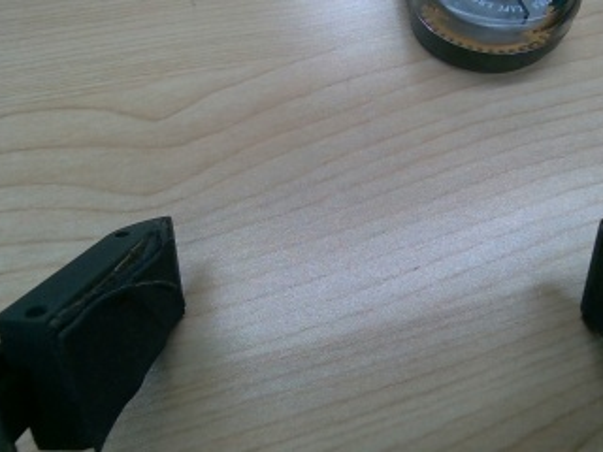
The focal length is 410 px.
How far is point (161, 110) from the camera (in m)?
0.120
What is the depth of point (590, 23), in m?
0.134
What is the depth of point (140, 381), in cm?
7.1
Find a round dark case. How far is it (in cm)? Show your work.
Position in the image: (490, 32)
Opposite edges: (415, 36), (562, 36)
Size in pixels = 562 − 415 = 147 px
Actual size ≈ 4.4 cm
Depth = focal length × actual size ÷ size in pixels = 410 × 4.4 ÷ 147 = 12.3 cm
